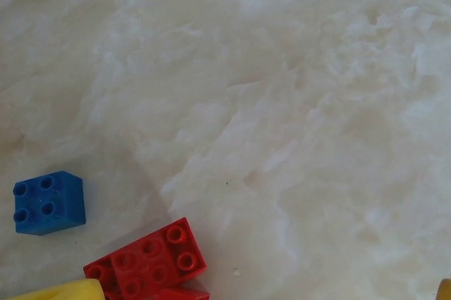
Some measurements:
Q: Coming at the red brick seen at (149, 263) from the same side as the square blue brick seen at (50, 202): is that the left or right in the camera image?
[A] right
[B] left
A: [B]
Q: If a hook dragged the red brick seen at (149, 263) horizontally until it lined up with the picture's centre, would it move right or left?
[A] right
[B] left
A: [A]
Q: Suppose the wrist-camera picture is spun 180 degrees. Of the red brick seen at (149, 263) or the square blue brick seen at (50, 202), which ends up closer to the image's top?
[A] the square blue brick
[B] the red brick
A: [B]
